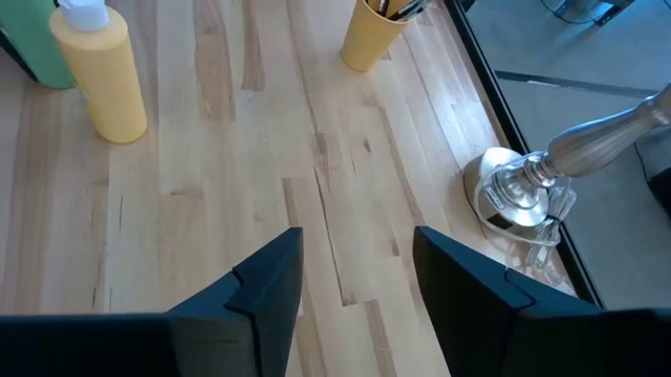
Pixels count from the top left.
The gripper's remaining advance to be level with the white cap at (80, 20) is 17 cm.
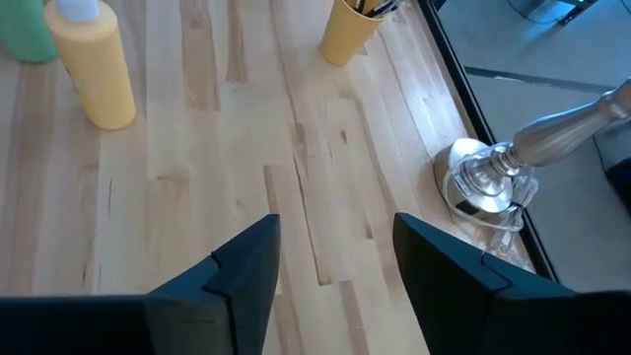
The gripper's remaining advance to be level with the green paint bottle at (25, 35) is 26 cm.
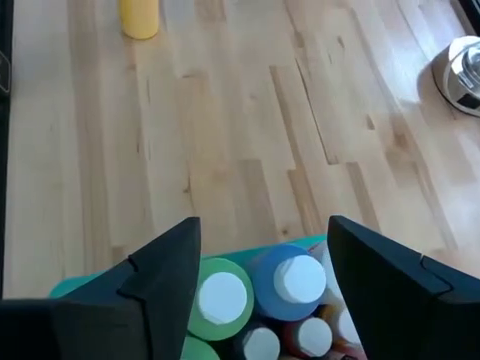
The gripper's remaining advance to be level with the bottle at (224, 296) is 5 cm.
